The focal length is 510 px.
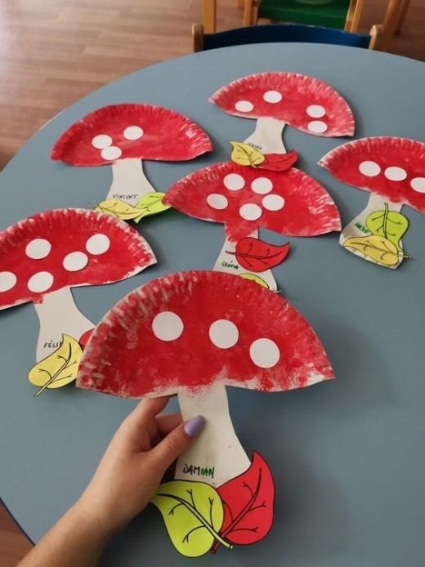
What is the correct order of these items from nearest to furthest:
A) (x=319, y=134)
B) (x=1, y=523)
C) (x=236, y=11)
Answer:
(x=319, y=134), (x=1, y=523), (x=236, y=11)

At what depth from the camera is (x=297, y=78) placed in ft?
3.41

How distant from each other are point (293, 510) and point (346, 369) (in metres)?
0.19

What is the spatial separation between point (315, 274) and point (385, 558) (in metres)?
0.37

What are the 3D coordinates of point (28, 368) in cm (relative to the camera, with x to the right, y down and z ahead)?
(-23, 11, 65)

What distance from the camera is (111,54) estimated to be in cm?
234

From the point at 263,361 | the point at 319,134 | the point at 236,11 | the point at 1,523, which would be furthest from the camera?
the point at 236,11

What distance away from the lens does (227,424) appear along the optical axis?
60cm

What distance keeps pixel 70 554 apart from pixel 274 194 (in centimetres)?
58

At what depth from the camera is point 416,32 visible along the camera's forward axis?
7.97 feet

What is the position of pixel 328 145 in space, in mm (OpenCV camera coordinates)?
(210, -250, 933)

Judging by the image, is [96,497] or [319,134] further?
[319,134]

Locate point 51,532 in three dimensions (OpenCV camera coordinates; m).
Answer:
(-0.16, 0.25, 0.52)

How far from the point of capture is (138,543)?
1.74 ft

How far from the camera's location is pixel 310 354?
0.65 meters

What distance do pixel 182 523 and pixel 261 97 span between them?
31.0 inches

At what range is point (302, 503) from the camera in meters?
0.55

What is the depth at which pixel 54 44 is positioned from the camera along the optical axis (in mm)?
2404

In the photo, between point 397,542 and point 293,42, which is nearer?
point 397,542

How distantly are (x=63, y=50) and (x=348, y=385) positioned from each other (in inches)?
89.6

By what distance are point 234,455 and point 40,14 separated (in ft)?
8.80

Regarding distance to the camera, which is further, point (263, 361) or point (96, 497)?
point (263, 361)

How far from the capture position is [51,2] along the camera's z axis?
2.66 metres
